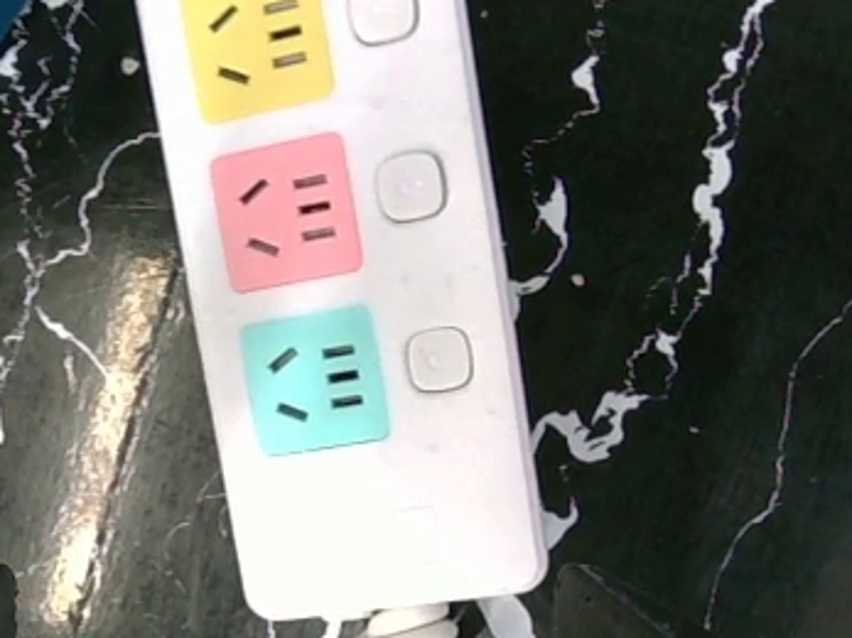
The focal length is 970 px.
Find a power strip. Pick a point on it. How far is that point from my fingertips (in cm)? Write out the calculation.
Where the fingertips would meet: at (280, 589), depth ~ 14.9 cm
Power strip: at (300, 1), depth ~ 22.7 cm
Ahead = object depth - fingertip depth = 22.7 - 14.9 = 7.8 cm
Right of the fingertips ~ 0.4 cm
Down from the fingertips ~ -12.9 cm
Straight-line distance = sqrt(ahead**2 + right**2 + down**2) = sqrt(7.8**2 + 0.4**2 + (-12.9)**2) = 15.1 cm
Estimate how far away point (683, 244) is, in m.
0.247
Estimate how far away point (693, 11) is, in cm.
23.8
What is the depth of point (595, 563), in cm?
26.4
